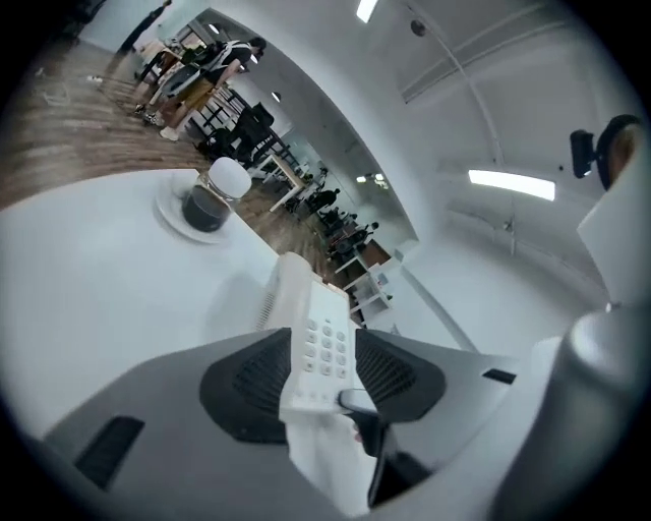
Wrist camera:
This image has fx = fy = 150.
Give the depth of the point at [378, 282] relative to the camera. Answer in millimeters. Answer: The camera is 3228 millimeters from the point at [378, 282].
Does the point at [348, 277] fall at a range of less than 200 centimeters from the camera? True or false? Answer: False.
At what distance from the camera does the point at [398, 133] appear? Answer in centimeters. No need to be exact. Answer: 229 centimeters.
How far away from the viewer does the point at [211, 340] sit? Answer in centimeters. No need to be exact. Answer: That's 14 centimeters.
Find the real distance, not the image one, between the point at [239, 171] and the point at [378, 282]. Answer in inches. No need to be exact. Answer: 133 inches
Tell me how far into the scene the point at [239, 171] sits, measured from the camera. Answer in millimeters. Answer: That's 198 millimeters.
